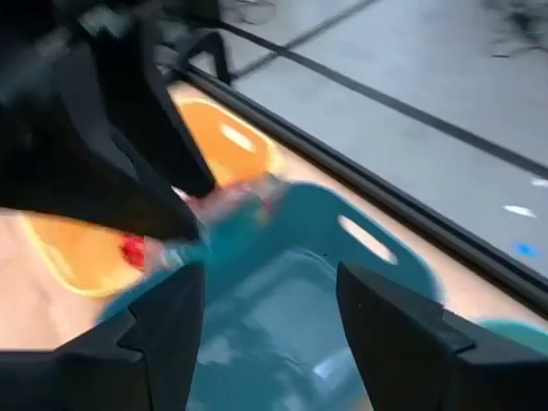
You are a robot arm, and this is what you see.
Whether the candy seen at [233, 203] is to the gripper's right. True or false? False.
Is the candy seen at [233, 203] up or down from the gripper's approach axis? Down.
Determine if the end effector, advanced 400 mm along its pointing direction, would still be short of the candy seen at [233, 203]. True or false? False.
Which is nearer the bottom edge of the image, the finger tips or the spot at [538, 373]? The spot at [538, 373].
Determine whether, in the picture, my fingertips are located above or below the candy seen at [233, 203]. Below.
